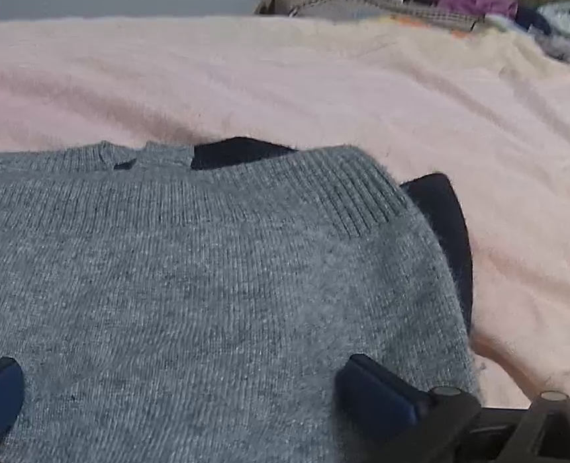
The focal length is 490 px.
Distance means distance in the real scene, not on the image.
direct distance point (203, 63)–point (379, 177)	26.1 centimeters
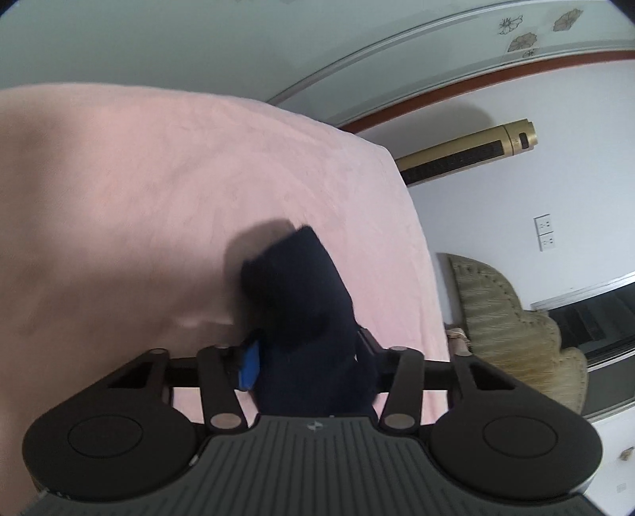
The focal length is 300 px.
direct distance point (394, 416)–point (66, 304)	10.9 centimeters
